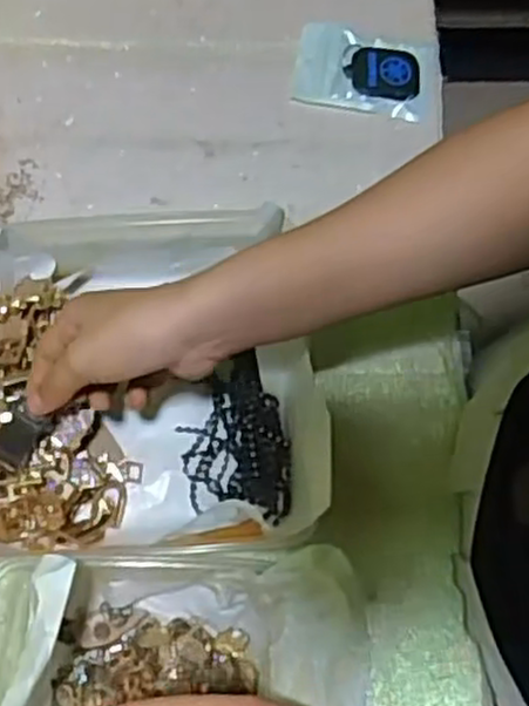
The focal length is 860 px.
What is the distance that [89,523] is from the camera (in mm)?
514

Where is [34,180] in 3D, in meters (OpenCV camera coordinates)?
(-0.158, -0.119, 0.579)

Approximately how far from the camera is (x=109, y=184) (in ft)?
1.906

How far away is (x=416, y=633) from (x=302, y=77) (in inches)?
14.61

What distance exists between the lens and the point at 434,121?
59.6 cm

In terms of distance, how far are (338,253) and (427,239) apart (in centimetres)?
4.2

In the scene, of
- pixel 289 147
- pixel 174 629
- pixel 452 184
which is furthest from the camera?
pixel 289 147

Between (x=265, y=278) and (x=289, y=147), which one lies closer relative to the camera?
(x=265, y=278)

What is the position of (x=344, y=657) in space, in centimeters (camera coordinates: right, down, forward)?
(3.7, 14.3, 41.8)

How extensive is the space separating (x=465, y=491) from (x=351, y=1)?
0.379 metres

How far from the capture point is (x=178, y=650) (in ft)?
1.585

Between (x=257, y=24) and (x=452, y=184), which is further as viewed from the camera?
(x=257, y=24)

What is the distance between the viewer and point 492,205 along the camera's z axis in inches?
15.33

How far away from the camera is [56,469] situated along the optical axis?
1.604 feet

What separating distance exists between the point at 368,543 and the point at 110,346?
0.690ft

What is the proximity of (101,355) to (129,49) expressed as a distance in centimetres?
29.2

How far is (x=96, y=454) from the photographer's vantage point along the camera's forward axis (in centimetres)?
52.7

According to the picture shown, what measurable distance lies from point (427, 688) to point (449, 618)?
1.60 inches

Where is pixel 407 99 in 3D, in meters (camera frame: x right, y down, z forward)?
(0.101, -0.179, 0.598)

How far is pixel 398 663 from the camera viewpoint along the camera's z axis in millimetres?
512

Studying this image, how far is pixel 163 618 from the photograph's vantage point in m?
0.504

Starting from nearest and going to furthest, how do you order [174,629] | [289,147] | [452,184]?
[452,184] < [174,629] < [289,147]
